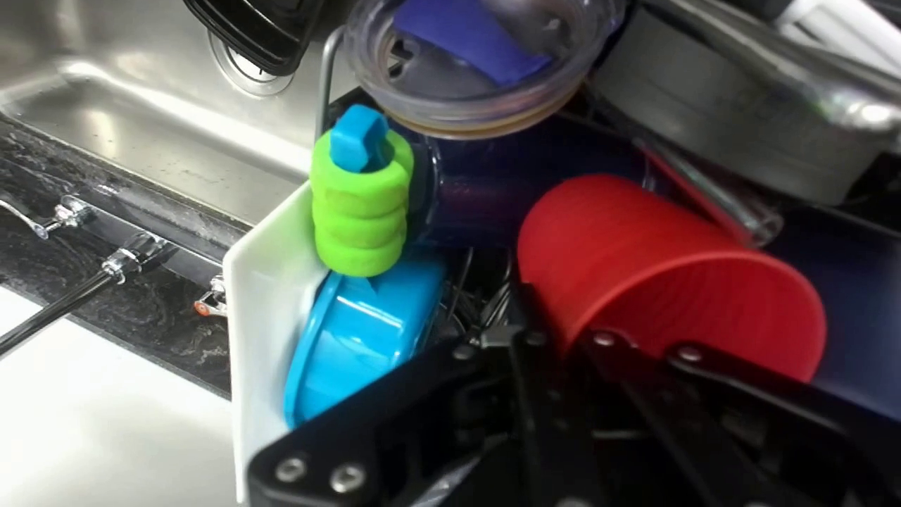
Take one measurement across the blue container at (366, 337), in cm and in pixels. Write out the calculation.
Actual size ≈ 8.3 cm
Opposite edges: (290, 366), (444, 270)
Apparent size = sqrt((444 - 290)^2 + (366 - 270)^2) = 181 px
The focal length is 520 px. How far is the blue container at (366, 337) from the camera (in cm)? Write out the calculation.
Depth = focal length * actual size / apparent size = 520 * 8.3 / 181 = 23.8 cm
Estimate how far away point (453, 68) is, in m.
0.181
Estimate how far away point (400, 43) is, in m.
0.192
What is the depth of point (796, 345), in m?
0.158
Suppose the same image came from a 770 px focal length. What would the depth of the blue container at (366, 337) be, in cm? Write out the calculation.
Depth = focal length * actual size / apparent size = 770 * 8.3 / 181 = 35.3 cm
